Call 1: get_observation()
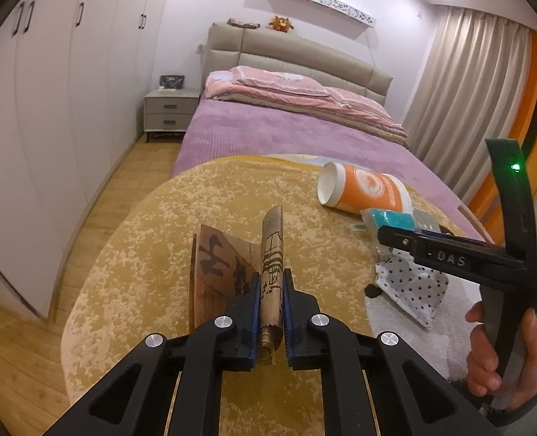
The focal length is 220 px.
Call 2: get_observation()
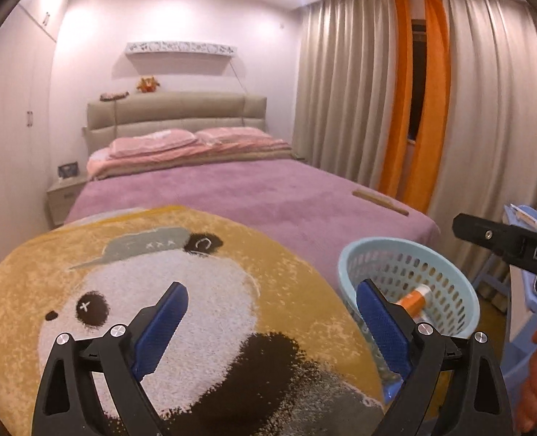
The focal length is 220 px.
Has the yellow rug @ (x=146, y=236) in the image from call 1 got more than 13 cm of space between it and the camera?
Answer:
Yes
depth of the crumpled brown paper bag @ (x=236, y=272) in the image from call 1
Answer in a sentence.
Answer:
The photo places the crumpled brown paper bag @ (x=236, y=272) in the image from call 1 at a depth of 14.0 cm.
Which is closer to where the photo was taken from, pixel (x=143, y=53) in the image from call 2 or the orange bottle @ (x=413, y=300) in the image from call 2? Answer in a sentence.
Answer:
Comparing pixel (x=143, y=53) in the image from call 2 and the orange bottle @ (x=413, y=300) in the image from call 2, the smaller distance from the camera belongs to the orange bottle @ (x=413, y=300) in the image from call 2.
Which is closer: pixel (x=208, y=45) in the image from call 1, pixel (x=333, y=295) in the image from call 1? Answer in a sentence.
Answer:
Comparing pixel (x=208, y=45) in the image from call 1 with pixel (x=333, y=295) in the image from call 1, the nearer to the camera is pixel (x=333, y=295) in the image from call 1.
